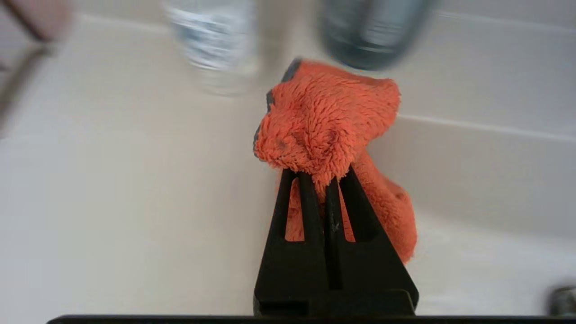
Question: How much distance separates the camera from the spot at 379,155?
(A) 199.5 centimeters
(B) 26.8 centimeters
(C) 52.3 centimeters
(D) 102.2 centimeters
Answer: B

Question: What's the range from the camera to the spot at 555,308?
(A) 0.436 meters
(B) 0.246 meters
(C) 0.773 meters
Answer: B

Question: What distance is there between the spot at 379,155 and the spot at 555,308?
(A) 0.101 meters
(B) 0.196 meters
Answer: B

